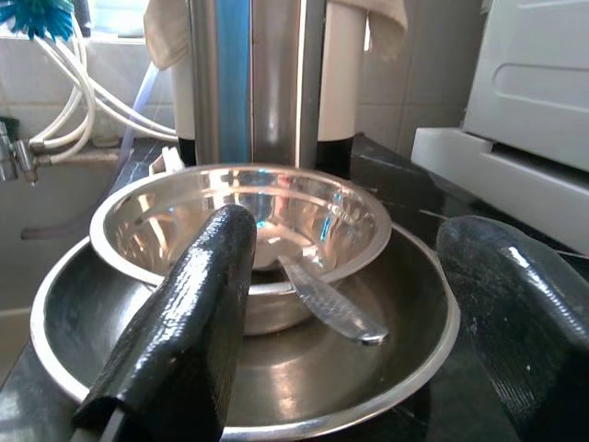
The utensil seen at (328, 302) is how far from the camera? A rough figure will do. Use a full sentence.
Relative to the camera, the utensil seen at (328, 302) sits at a depth of 5 inches.
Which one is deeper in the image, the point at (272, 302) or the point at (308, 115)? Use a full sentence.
As for the point at (308, 115) and the point at (272, 302), the farther away is the point at (308, 115).
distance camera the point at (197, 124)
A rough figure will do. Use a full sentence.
The camera is separated from the point at (197, 124) by 12 inches.
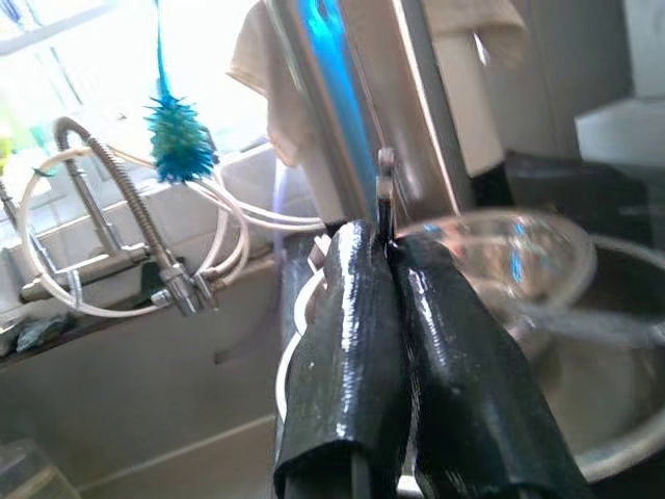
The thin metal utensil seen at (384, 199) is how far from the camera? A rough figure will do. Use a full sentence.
Relative to the camera, the thin metal utensil seen at (384, 199) sits at a depth of 4 inches.
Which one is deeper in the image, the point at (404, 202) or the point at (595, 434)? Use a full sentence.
As for the point at (595, 434) and the point at (404, 202), the farther away is the point at (404, 202).
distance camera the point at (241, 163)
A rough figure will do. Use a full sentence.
The camera is separated from the point at (241, 163) by 22 inches.
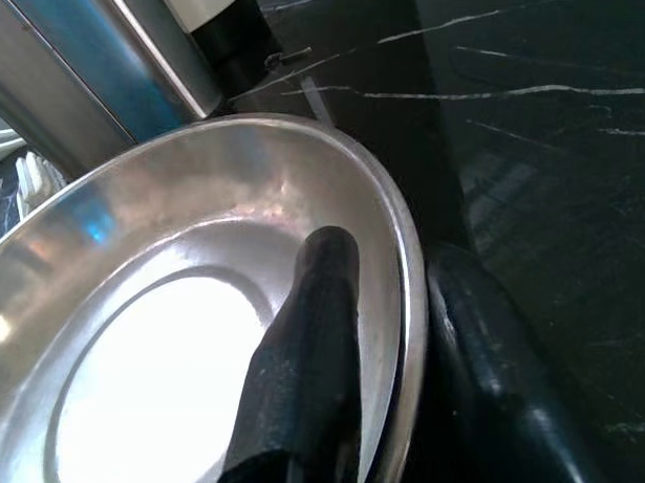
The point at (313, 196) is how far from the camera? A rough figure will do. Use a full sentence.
Relative to the camera, the point at (313, 196) sits at a depth of 6 inches.
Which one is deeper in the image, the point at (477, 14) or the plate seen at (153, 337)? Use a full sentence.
As for the plate seen at (153, 337) and the point at (477, 14), the farther away is the point at (477, 14).
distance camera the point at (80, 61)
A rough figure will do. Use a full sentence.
The camera is separated from the point at (80, 61) by 8 inches.
